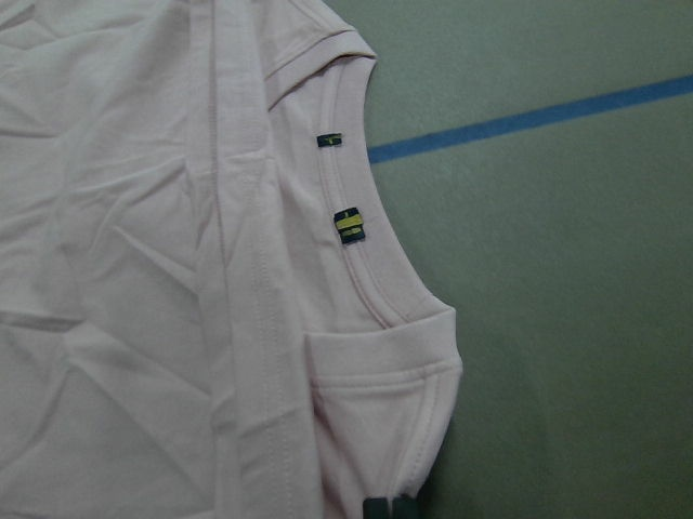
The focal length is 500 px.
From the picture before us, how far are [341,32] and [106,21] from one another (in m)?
0.146

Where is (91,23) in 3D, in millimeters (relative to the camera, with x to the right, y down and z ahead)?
(-156, -143, 304)

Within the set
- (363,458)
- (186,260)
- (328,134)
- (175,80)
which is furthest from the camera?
(175,80)

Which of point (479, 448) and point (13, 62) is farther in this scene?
point (13, 62)

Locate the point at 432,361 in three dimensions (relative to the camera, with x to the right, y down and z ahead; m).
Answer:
(0.031, 0.038, 0.182)

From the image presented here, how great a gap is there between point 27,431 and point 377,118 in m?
0.210

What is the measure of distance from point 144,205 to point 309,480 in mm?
149

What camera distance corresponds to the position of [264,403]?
18.6cm

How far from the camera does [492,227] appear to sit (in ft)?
0.733

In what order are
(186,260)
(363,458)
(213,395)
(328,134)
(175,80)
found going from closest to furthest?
(363,458) → (213,395) → (186,260) → (328,134) → (175,80)

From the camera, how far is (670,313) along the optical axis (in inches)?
7.87

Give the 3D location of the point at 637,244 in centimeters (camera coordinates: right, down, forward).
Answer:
(12.3, -0.6, 21.3)

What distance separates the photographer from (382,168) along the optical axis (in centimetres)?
24.0

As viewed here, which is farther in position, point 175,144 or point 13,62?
point 13,62

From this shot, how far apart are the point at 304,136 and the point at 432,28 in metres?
0.097

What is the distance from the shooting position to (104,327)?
0.724ft

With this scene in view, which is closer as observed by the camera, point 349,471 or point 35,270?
point 349,471

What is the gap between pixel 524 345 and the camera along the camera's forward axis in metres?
0.201

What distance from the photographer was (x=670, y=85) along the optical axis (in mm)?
244

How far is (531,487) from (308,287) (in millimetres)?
115

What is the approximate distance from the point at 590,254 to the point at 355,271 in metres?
0.100

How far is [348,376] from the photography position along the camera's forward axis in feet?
0.610

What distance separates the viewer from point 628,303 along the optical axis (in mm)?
203
